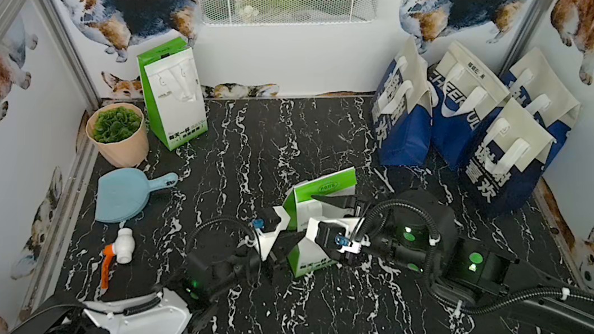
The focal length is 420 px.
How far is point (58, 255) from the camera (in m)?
0.960
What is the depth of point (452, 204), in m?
1.013
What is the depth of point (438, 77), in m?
1.049
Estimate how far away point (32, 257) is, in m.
0.956
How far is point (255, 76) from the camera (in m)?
1.242
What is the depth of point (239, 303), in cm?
86.6
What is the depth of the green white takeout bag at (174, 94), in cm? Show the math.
Endpoints: (146, 100), (201, 89)
Physical span ≈ 13.4 cm
Apparent span = √((201 - 146)² + (100 - 89)²) = 56 px
Depth = focal length · physical span / apparent span = 420 · 13.4 / 56 = 100.5 cm
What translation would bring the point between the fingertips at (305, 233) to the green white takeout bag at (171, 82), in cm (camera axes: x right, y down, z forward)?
-29.9, -30.5, 18.3
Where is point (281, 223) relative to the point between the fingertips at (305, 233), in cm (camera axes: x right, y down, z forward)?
-4.6, -3.9, -10.2
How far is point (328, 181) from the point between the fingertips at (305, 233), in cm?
11.9
